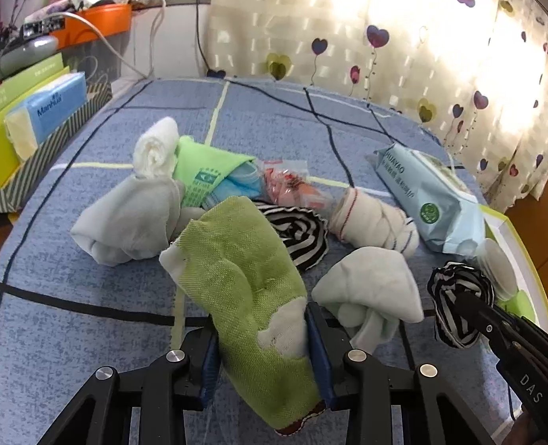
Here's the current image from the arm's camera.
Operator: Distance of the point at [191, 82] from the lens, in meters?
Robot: The depth is 0.421 meters.
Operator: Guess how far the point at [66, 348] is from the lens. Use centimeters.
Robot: I'd say 9.9 centimeters.
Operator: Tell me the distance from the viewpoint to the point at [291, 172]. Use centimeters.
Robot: I'd estimate 22.7 centimeters.
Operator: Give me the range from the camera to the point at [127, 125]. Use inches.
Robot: I'd say 10.7 inches.
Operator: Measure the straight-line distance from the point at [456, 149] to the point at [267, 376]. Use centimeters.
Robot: About 95.2 centimeters.
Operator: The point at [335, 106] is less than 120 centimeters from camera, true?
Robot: yes
